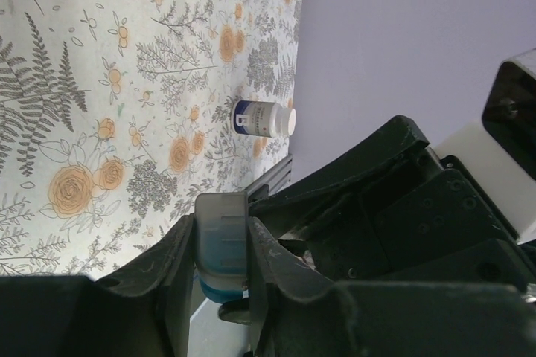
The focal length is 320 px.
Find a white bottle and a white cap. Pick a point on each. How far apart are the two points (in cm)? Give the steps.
White bottle: pixel (261, 119), depth ~ 45.3 cm
White cap: pixel (285, 117), depth ~ 44.4 cm
Gap in the image plane ~ 3.2 cm
Depth gap = 45.3 - 44.4 = 0.9 cm
Total distance = sqrt(gap in the image plane**2 + depth gap**2) = sqrt(3.2**2 + 0.9**2) = 3.3 cm
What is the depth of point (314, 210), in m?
0.179
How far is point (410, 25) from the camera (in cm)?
66.3
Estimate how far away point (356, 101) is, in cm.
75.4
